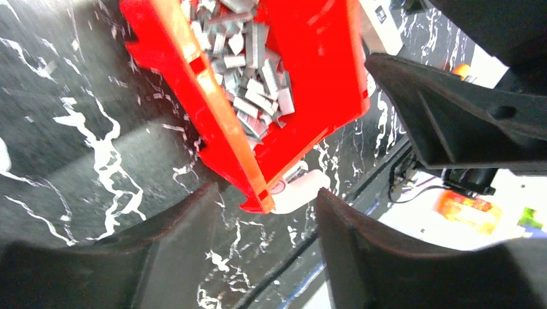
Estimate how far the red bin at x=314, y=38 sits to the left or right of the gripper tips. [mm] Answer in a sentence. The left/right displacement of the red bin at x=314, y=38 relative to the tool tip is 37 mm to the right.
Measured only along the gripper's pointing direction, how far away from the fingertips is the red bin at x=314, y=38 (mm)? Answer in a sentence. Along where the gripper points, the separation between its tips and the red bin at x=314, y=38 is 119 mm.
